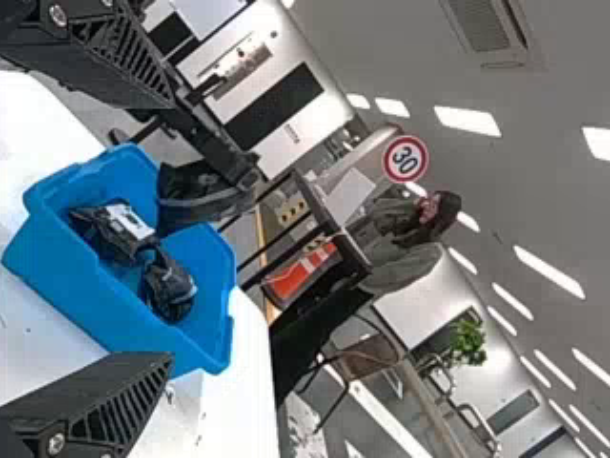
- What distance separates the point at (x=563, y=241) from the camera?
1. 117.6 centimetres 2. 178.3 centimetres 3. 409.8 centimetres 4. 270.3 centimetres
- 3.
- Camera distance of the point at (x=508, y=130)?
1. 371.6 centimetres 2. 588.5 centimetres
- 1.
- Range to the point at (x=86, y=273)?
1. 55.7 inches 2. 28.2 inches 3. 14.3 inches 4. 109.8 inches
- 3.
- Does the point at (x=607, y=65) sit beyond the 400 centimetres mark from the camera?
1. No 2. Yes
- 1.
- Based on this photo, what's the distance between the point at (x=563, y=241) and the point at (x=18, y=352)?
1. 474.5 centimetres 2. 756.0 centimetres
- 1.
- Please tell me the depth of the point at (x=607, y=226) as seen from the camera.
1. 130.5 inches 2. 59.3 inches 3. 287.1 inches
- 1.
